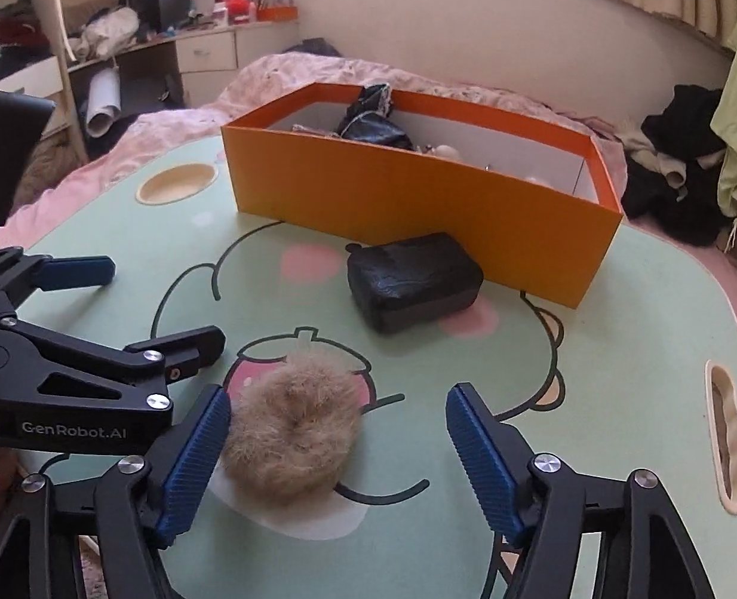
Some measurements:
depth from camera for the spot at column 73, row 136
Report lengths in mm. 1310 mm
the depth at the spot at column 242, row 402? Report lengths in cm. 11.7 cm
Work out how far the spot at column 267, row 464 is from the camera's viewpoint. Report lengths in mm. 104 mm
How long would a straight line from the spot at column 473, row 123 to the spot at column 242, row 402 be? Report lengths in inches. 10.1 in
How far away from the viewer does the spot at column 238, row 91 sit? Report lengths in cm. 97.5 cm
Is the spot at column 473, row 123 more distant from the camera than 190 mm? Yes
